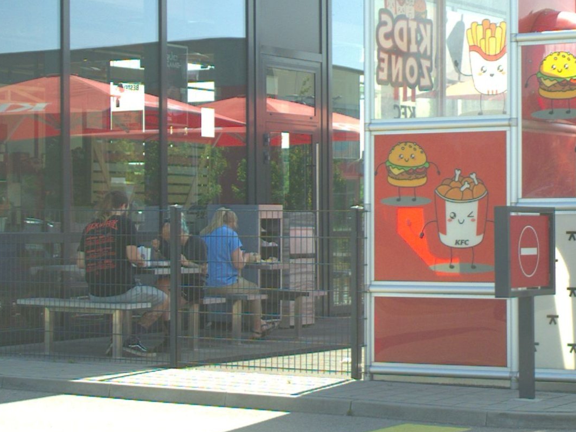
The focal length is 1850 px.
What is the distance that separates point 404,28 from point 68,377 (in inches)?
145

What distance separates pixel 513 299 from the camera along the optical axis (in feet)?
43.5

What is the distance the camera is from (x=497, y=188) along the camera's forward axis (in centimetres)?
1332

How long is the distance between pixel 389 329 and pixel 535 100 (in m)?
2.05

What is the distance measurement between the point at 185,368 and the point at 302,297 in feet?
12.7

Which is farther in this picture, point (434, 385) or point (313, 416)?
point (434, 385)

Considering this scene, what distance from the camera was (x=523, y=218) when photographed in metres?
13.1

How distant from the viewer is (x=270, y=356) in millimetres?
16118

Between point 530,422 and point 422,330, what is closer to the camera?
point 530,422

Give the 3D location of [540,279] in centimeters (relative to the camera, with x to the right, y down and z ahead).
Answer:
(169, 43, 1240)

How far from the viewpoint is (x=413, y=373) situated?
13.7m

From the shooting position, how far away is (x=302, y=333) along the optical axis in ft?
62.6

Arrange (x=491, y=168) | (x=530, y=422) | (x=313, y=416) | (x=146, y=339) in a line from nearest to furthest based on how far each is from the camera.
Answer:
(x=530, y=422) → (x=313, y=416) → (x=491, y=168) → (x=146, y=339)

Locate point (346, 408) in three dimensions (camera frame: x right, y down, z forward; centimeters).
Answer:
(39, 129, 1240)

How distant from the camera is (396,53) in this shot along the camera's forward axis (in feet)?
45.7

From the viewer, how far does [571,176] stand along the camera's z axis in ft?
45.4

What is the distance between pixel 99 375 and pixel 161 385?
97cm

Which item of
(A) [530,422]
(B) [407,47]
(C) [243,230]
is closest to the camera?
(A) [530,422]

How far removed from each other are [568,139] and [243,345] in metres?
4.79

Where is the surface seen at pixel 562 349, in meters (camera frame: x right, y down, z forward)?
(1.94, 0.94, 13.08)

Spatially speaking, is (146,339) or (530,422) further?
(146,339)

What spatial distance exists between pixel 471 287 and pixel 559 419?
200cm

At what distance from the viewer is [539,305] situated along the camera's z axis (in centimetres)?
1240
